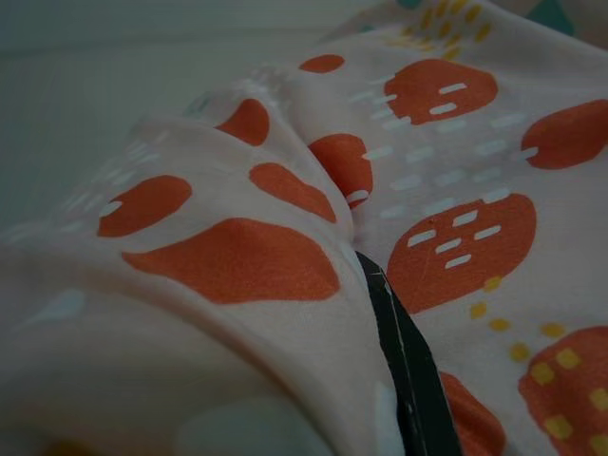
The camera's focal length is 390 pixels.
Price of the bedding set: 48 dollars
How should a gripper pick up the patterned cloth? Pinch a raised fold and lift gently.
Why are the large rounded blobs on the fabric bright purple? They aren't purple; the large blobs are orange-red.
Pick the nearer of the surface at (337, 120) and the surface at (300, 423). The surface at (300, 423)
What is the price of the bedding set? 48 dollars
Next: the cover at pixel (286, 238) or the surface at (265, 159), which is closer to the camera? The cover at pixel (286, 238)
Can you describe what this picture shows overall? A rumpled piece of pale fabric printed with orange blobs, small white dashes and yellow spots fills most of the view. A narrow dark object pokes up from among the folds near the bottom, and a plain, dim greyish surface is visible at the top left. The lighting is quite low.
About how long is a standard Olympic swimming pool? An Olympic swimming pool is 50 metres long.
